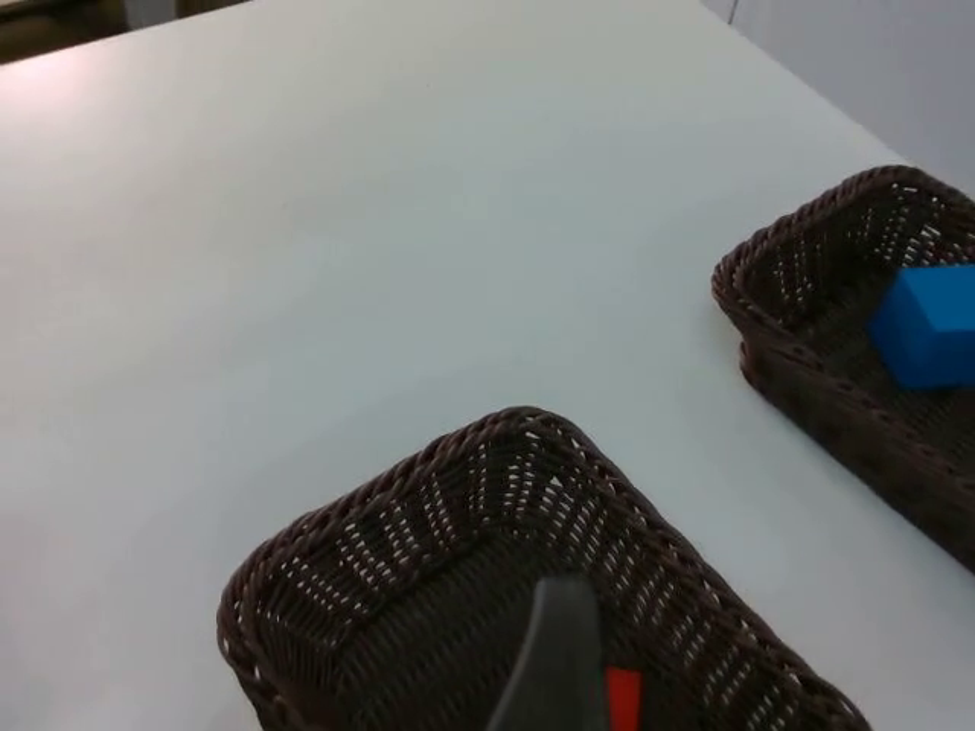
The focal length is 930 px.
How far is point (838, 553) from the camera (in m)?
0.496
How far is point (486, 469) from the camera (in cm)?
46.4
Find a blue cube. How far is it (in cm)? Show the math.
Pixel: (922, 326)
Opposite edges: (921, 268), (921, 387)
Size in the image = 387 - 268 = 119 px
Real size ~ 6.8 cm
Depth = focal length * real size / size in the image = 930 * 6.8 / 119 = 53.1 cm
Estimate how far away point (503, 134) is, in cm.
70.1
